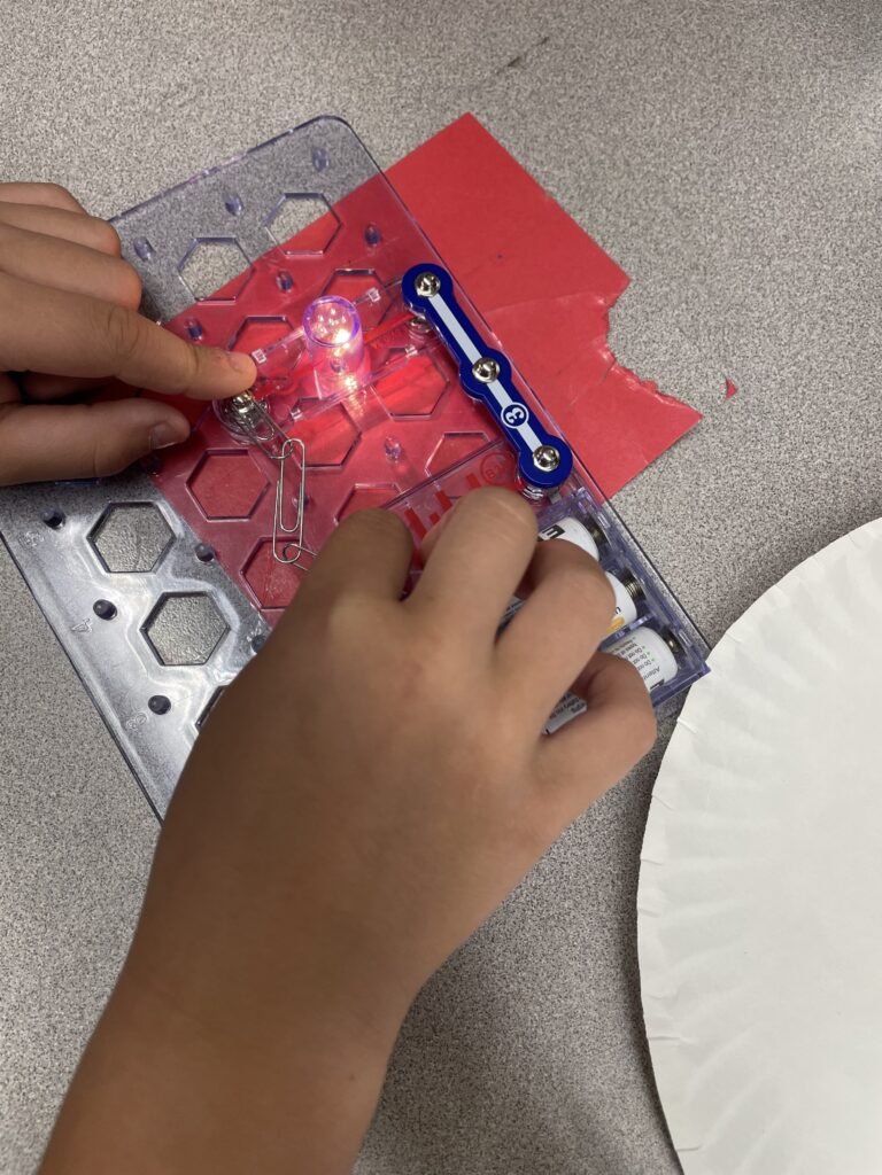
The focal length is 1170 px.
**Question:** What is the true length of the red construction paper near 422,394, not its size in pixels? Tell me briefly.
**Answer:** 5.2 inches.

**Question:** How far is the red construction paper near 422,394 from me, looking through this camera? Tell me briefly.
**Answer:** 12.1 inches or so.

